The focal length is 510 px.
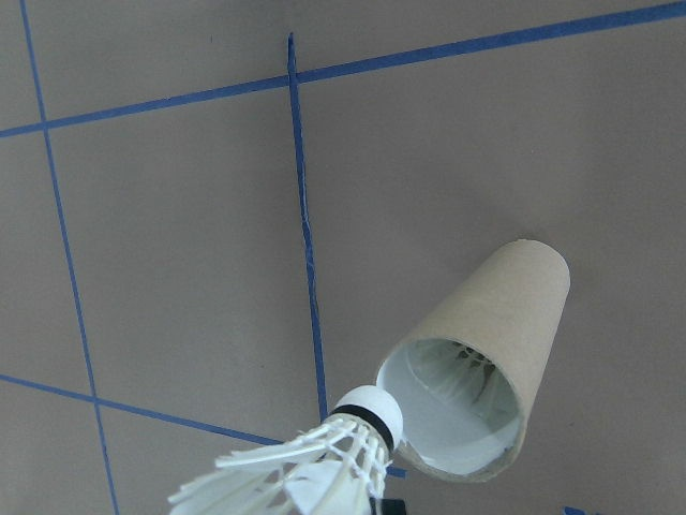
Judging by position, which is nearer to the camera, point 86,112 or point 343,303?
point 343,303

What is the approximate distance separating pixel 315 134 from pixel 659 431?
36.4 cm

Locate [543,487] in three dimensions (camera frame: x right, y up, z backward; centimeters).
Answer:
(17.1, -18.7, -42.7)

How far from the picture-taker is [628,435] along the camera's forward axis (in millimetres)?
387

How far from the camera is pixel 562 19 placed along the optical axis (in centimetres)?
34.8

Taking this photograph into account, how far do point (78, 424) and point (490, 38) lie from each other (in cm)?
71.2

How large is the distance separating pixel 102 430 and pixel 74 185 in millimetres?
331

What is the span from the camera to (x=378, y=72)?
1.361 ft

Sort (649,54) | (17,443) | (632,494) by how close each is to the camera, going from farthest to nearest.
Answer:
(17,443) → (632,494) → (649,54)

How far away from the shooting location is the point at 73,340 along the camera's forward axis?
68.6cm

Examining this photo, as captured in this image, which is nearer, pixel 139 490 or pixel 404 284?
pixel 404 284

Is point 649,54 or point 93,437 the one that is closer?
point 649,54

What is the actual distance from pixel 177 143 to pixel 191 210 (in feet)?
0.23

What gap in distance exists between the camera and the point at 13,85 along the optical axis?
63.1cm

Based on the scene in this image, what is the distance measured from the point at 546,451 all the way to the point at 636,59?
0.997 ft

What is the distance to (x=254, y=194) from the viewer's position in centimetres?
49.8

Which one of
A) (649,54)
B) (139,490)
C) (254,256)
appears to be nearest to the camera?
(649,54)

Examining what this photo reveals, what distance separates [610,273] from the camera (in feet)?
1.21

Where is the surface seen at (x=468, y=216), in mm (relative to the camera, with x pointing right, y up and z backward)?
(102, 41, -408)

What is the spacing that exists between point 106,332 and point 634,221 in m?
0.60

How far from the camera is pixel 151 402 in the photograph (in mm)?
633

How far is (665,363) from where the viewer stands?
36.5 centimetres

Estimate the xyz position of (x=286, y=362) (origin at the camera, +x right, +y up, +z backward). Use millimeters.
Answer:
(-58, -99, -523)
